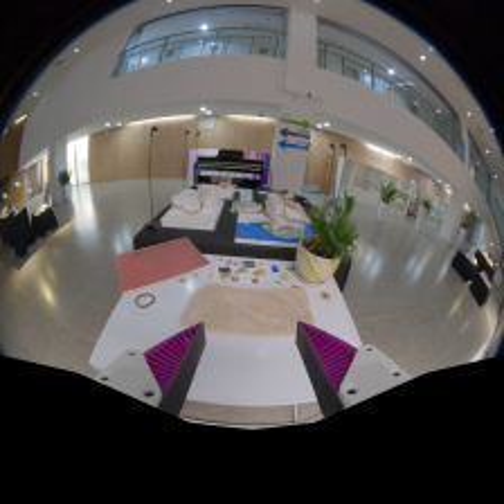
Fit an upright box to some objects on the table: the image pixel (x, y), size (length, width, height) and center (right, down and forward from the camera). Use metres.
beige cloth mat: [221, 309]; [0.396, 0.179, 0.025]; [-0.008, 0.176, 0.605] m

